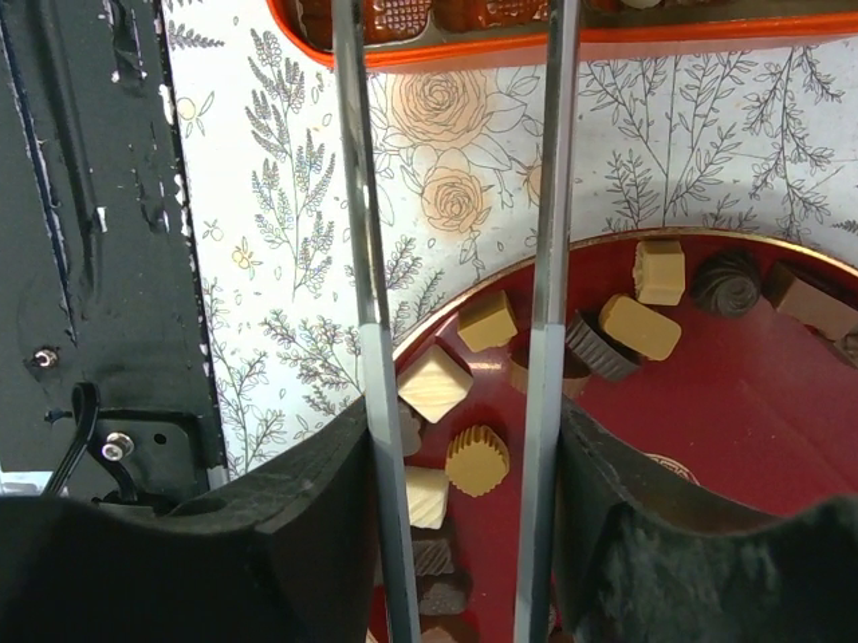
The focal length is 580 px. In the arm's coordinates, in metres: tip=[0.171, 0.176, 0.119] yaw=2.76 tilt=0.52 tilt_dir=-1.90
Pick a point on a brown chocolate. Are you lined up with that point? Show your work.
Brown chocolate: at (440, 590)
Going straight down, the gripper lands at: (474, 297)
Offset right in the image ~ -0.019 m
Offset up in the image ~ -0.162 m
Image right, in the arm's axes = (cos(yaw), sin(yaw)) = (cos(2.76), sin(2.76)) = (-0.928, 0.372)
Image up, in the arm's axes = (-sin(yaw), cos(yaw)) = (-0.372, -0.928)
Move = offset right * image right + offset up * image up = -0.019 * (-0.928, 0.372) + (-0.162) * (-0.372, -0.928) = (0.078, 0.143) m
New position = tip + move = (0.171, 0.176) + (0.078, 0.143) = (0.249, 0.319) m
Length of the move = sqrt(0.078**2 + 0.143**2) = 0.163 m
Lined up (within 0.02 m)? 0.163 >= 0.02, so no
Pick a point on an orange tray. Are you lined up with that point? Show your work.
Orange tray: at (503, 50)
Going straight down, the gripper lands at: (474, 297)
Offset right in the image ~ 0.010 m
Offset up in the image ~ 0.087 m
Image right, in the arm's axes = (cos(yaw), sin(yaw)) = (cos(2.76), sin(2.76)) = (-0.928, 0.372)
Image up, in the arm's axes = (-sin(yaw), cos(yaw)) = (-0.372, -0.928)
Move = offset right * image right + offset up * image up = 0.010 * (-0.928, 0.372) + 0.087 * (-0.372, -0.928) = (-0.042, -0.077) m
New position = tip + move = (0.171, 0.176) + (-0.042, -0.077) = (0.129, 0.099) m
Length of the move = sqrt((-0.042)**2 + (-0.077)**2) = 0.088 m
Lined up (within 0.02 m)? 0.088 >= 0.02, so no
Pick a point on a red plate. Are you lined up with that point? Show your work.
Red plate: at (791, 429)
Going straight down, the gripper lands at: (474, 297)
Offset right in the image ~ 0.151 m
Offset up in the image ~ -0.074 m
Image right, in the arm's axes = (cos(yaw), sin(yaw)) = (cos(2.76), sin(2.76)) = (-0.928, 0.372)
Image up, in the arm's axes = (-sin(yaw), cos(yaw)) = (-0.372, -0.928)
Move = offset right * image right + offset up * image up = 0.151 * (-0.928, 0.372) + (-0.074) * (-0.372, -0.928) = (-0.113, 0.125) m
New position = tip + move = (0.171, 0.176) + (-0.113, 0.125) = (0.058, 0.301) m
Length of the move = sqrt((-0.113)**2 + 0.125**2) = 0.169 m
Lined up (within 0.02 m)? 0.169 >= 0.02, so no
